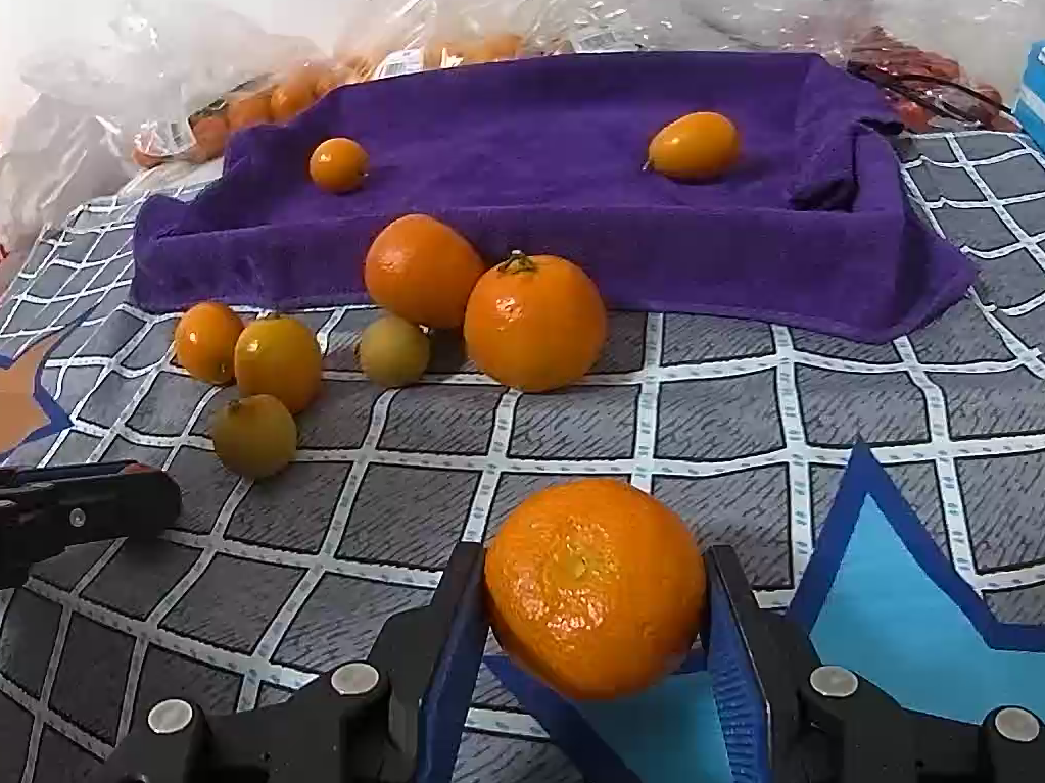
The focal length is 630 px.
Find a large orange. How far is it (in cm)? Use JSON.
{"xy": [596, 580], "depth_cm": 9.9}
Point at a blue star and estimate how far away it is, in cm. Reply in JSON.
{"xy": [886, 607], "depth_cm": 13.1}
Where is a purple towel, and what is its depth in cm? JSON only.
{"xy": [528, 156], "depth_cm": 31.5}
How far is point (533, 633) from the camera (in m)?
0.098
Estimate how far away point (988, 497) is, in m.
0.144
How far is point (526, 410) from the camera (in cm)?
18.9
